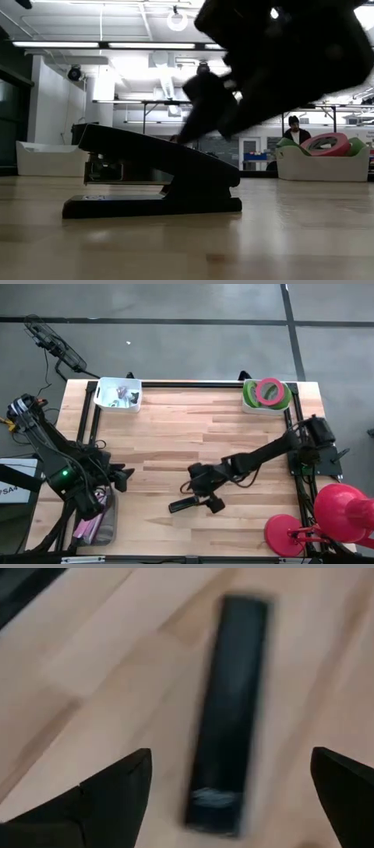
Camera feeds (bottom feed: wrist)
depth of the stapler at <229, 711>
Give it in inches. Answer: Maybe 5.3 in.
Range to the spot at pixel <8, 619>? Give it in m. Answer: 0.240 m.
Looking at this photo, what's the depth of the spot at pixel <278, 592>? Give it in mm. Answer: It's about 232 mm away.
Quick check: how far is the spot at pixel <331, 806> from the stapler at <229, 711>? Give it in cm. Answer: Around 6.1 cm.
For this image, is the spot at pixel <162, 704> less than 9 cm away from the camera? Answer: No.
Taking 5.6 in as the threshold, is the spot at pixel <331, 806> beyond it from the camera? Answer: No.
